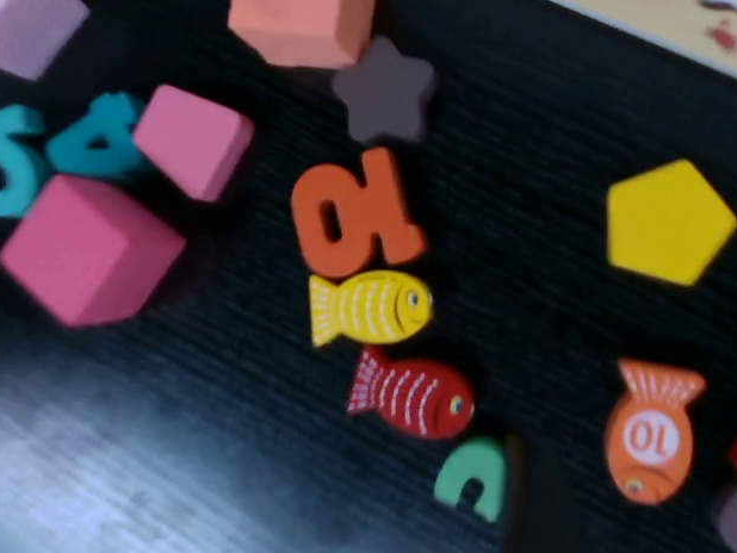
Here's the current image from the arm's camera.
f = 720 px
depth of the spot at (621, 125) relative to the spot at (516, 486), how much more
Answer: ~14.2 cm.
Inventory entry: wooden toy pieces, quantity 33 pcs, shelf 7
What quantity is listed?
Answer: The listed quantity is 33 pcs.
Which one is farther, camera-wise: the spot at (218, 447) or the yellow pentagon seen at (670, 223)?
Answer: The spot at (218, 447).
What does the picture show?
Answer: Colorful toy fish, blocks, numbers and other shapes are scattered on a dark surface.
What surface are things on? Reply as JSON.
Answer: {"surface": "dark, finely grooved tabletop"}
